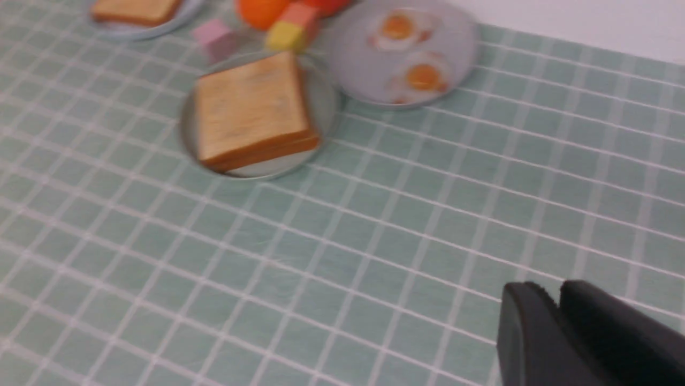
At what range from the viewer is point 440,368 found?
0.42 meters

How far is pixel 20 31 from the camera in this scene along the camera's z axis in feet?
2.30

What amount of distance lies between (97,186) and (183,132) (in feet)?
0.37

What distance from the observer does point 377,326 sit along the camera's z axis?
44.9cm

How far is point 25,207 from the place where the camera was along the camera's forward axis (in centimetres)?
54.7

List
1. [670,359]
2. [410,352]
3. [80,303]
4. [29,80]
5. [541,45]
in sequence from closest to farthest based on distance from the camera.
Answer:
[670,359] < [410,352] < [80,303] < [541,45] < [29,80]

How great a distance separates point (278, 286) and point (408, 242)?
0.14m

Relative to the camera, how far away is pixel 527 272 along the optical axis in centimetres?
46.4

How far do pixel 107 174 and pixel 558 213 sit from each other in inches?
19.54

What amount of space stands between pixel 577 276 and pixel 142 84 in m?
0.56

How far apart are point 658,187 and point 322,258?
349 mm

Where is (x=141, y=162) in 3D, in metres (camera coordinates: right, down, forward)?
(-0.246, -0.046, 0.566)

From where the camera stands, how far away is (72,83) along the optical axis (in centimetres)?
63.9

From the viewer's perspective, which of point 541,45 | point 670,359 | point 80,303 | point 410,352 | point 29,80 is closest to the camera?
point 670,359

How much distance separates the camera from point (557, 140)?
1.756ft

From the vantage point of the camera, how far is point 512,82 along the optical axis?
0.58 metres

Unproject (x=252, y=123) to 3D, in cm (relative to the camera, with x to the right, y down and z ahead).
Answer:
(-10.9, -8.5, 52.5)

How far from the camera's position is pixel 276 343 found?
44.7 cm

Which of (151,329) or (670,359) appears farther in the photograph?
(151,329)

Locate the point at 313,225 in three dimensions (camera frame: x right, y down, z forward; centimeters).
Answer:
(-4.1, 2.5, 50.6)

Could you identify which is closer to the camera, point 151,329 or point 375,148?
point 151,329

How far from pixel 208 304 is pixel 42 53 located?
1.534 ft

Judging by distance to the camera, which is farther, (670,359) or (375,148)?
(375,148)
